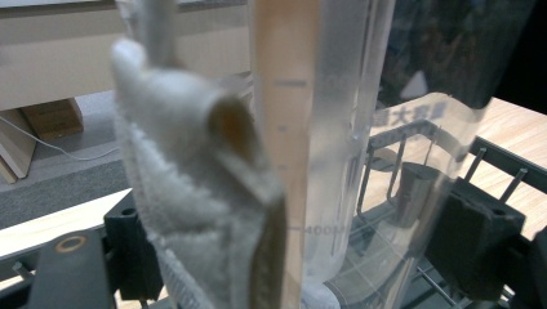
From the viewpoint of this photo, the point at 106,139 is 1.52 m away.
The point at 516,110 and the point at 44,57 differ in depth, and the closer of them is the point at 516,110.
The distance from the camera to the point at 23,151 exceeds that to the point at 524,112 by 0.93 m.
